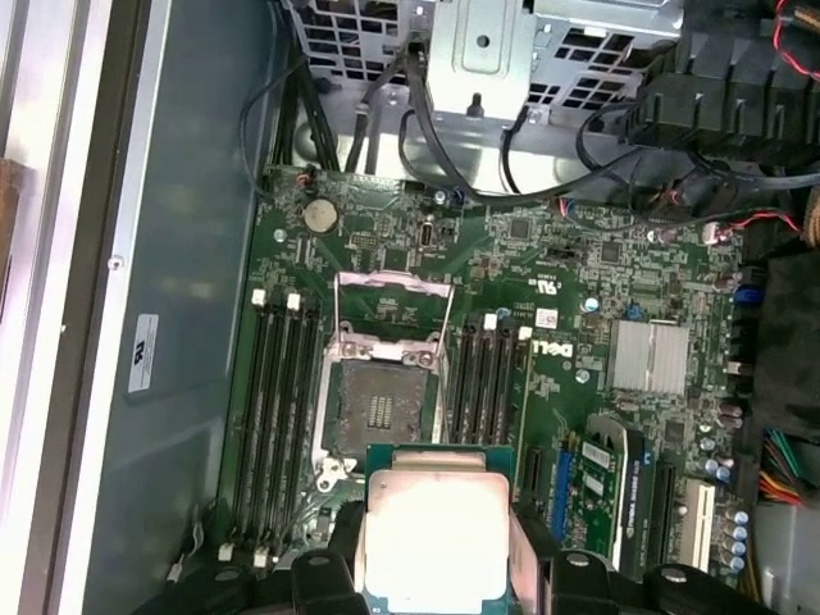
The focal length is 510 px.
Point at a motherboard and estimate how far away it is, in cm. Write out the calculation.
Location: (411, 314)
Edges: (235, 362), (731, 411)
Size in the image = √((731 − 235)² + (411 − 362)²) = 498 px
Physical size ≈ 30.4 cm
Distance from the camera = focal length × physical size ÷ size in the image = 510 × 30.4 ÷ 498 = 31.1 cm
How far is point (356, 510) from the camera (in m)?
0.15
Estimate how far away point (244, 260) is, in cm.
30.3
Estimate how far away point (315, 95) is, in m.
0.33
